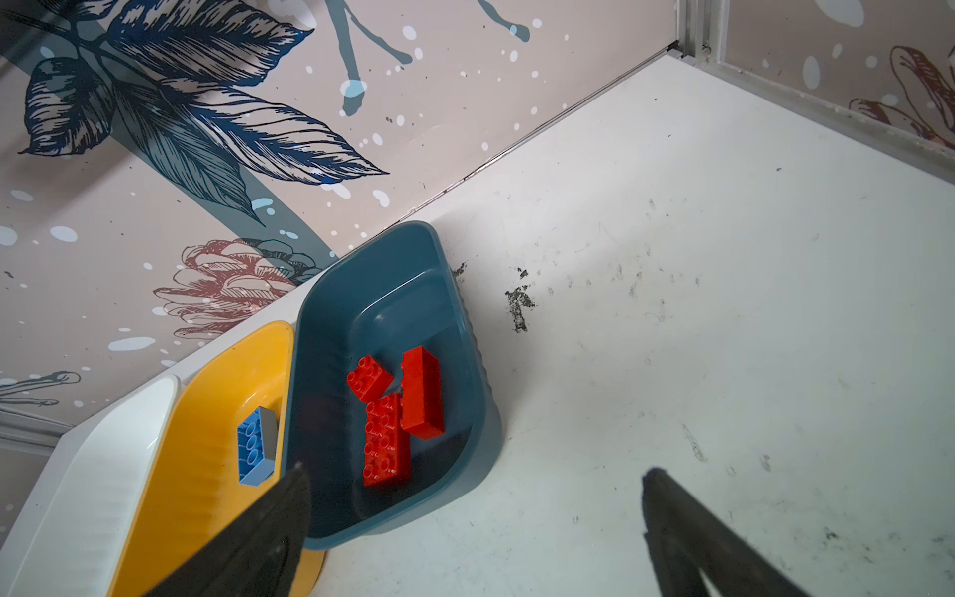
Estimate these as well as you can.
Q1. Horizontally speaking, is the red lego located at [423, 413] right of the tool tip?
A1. No.

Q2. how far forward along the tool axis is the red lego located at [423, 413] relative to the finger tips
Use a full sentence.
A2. The along-axis distance from the fingertips to the red lego located at [423, 413] works out to 5.0 inches.

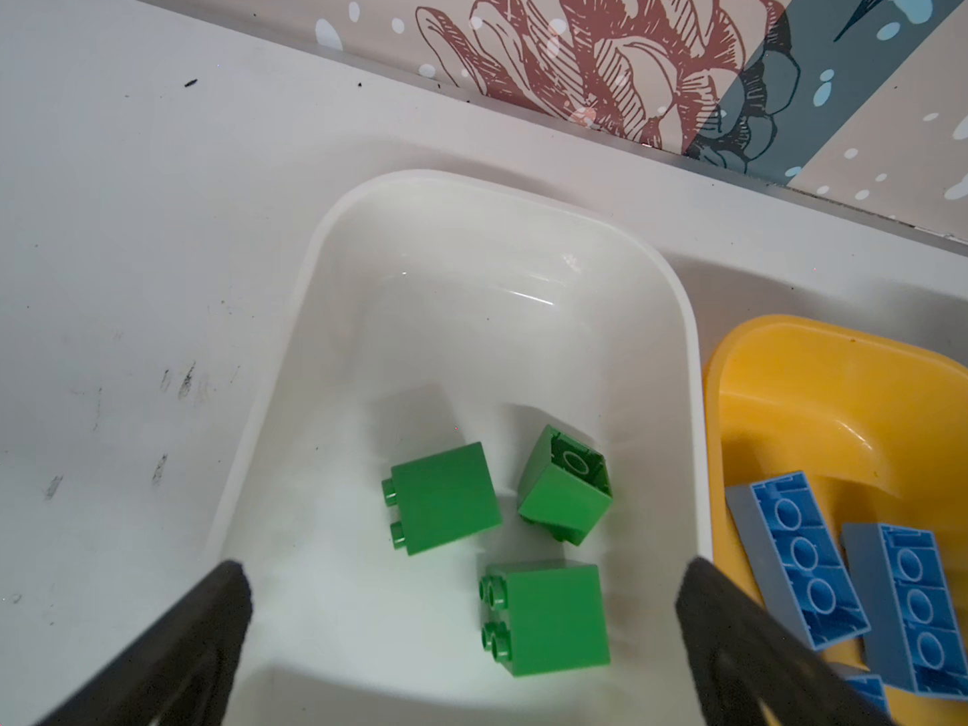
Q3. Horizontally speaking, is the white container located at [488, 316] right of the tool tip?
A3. Yes.

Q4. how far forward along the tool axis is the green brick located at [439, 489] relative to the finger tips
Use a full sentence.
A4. The along-axis distance from the fingertips to the green brick located at [439, 489] works out to 2.8 inches.

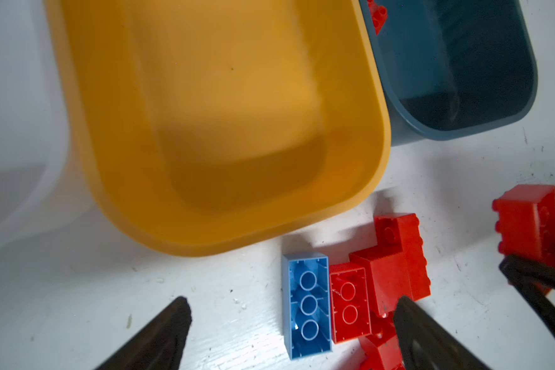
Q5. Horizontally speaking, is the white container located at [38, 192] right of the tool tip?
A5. No.

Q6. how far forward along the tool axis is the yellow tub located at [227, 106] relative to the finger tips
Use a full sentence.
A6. The along-axis distance from the fingertips to the yellow tub located at [227, 106] works out to 4.7 inches.

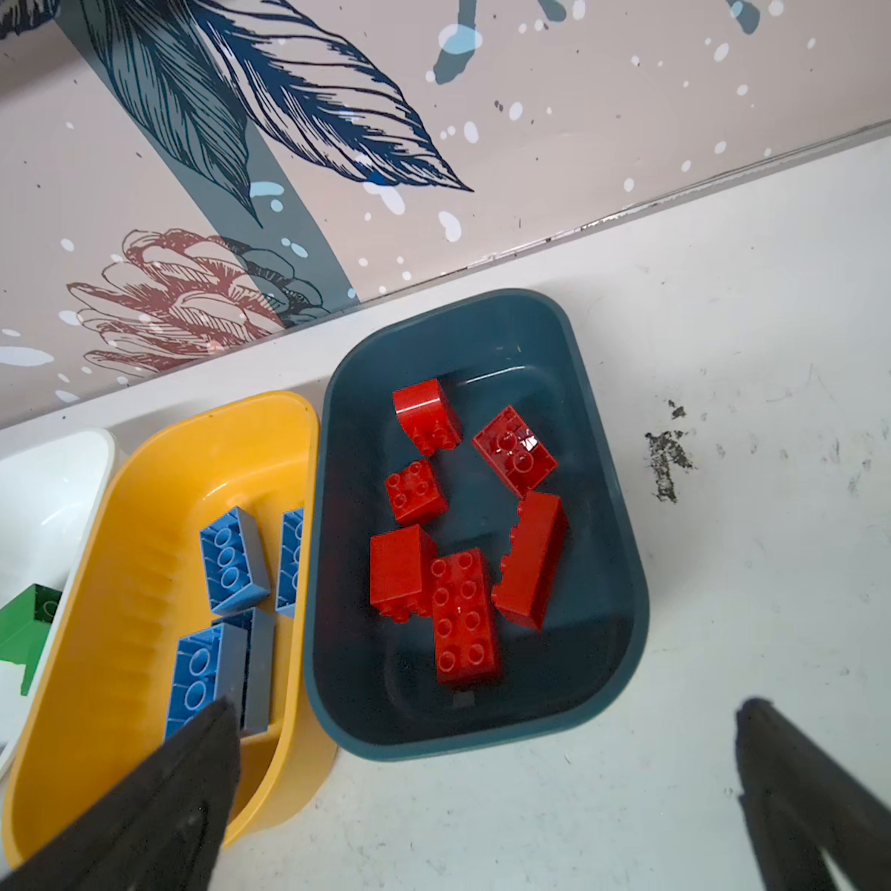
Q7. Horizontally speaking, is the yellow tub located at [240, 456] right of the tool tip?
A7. No.

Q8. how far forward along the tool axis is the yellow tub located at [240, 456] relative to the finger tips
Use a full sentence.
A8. The along-axis distance from the fingertips to the yellow tub located at [240, 456] works out to 10.8 inches.

